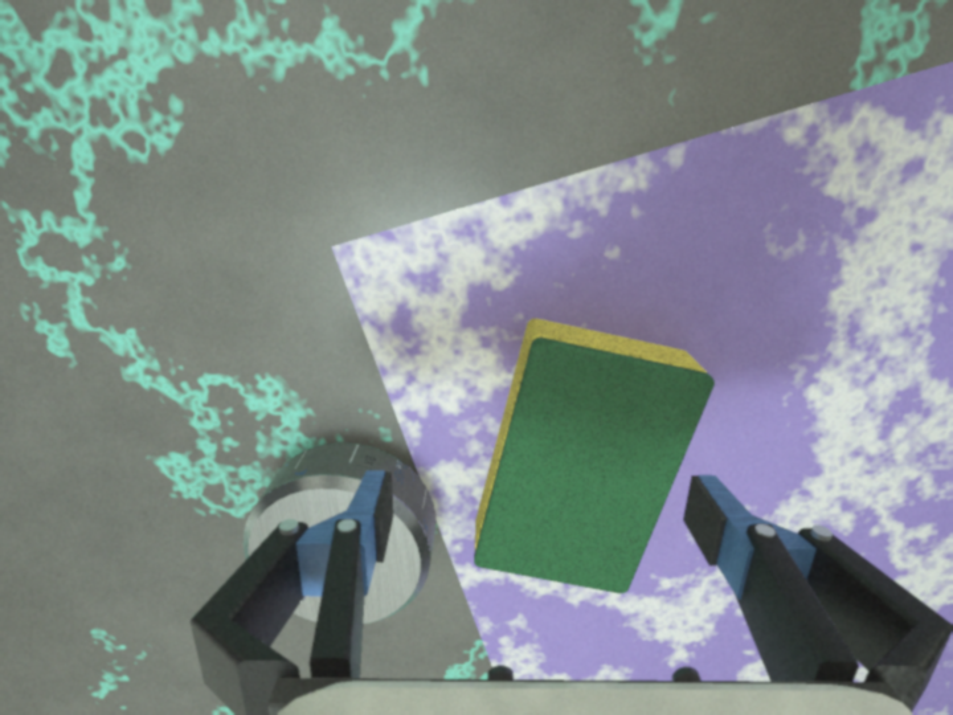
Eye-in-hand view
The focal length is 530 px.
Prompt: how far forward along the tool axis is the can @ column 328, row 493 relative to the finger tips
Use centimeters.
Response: 4.5 centimeters

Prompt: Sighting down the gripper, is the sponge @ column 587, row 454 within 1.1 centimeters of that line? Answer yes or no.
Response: No

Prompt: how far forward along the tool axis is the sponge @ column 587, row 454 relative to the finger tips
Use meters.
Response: 0.045 meters

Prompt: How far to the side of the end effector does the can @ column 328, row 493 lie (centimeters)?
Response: Left 8.2 centimeters

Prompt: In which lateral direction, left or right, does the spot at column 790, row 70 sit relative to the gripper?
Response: Right

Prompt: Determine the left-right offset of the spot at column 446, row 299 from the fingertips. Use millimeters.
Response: Left 33 millimeters

